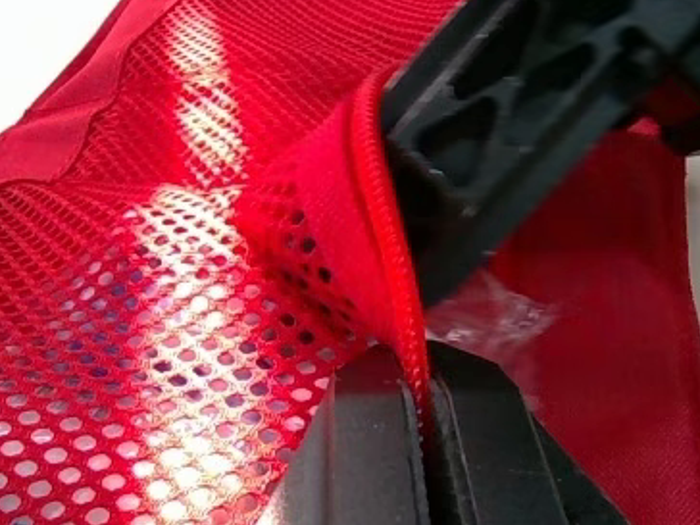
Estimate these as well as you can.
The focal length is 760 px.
### From the camera, how far is the surface at column 337, row 162?
I'd estimate 11.1 cm.

### How far is the surface at column 664, row 522 to the surface at column 337, row 162?
Around 7.1 cm, point to point.

### When you look at this picture and think about how far things are from the camera, which would you say is nearer, the surface at column 418, row 91 or the surface at column 114, row 202?
the surface at column 418, row 91

### what is distance of the surface at column 404, row 508 to the camera
Around 6.3 cm.

### For this image, determine the depth of the surface at column 664, row 522.
Around 10.8 cm.

### Guess how far the surface at column 487, row 139 is from the lens.
The depth is 10.9 cm.

